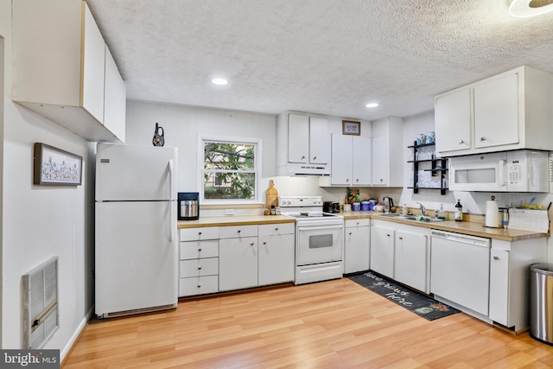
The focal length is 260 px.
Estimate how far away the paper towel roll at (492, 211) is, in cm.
280.2
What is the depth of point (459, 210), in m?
3.29
